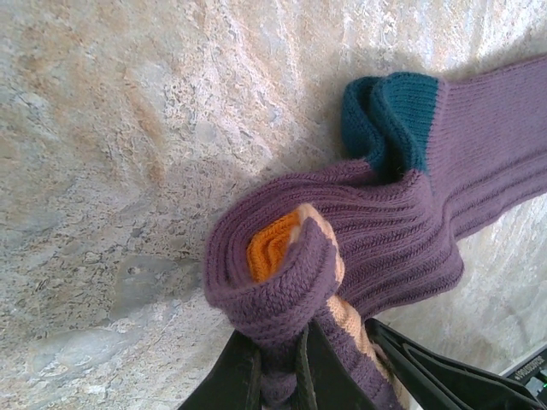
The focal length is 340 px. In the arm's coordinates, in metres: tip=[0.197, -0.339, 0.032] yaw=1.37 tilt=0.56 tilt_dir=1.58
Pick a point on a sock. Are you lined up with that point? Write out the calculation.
Sock: at (293, 281)
Where the gripper would land: (239, 280)
Offset right in the picture ≈ -0.002 m
Offset up in the picture ≈ 0.021 m
Picture right, in the arm's axes = (cos(yaw), sin(yaw)) = (cos(1.37), sin(1.37)) = (0.199, 0.980)
Picture up, in the arm's axes = (-sin(yaw), cos(yaw)) = (-0.980, 0.199)
Move = offset right × picture right + offset up × picture up = -0.002 × (0.199, 0.980) + 0.021 × (-0.980, 0.199) = (-0.021, 0.002) m
New position = tip + move = (0.197, -0.339) + (-0.021, 0.002) = (0.176, -0.337) m
Length of the move = √((-0.021)² + 0.002²) = 0.021 m
Lined up (within 0.02 m)? 0.021 ≥ 0.02, so no
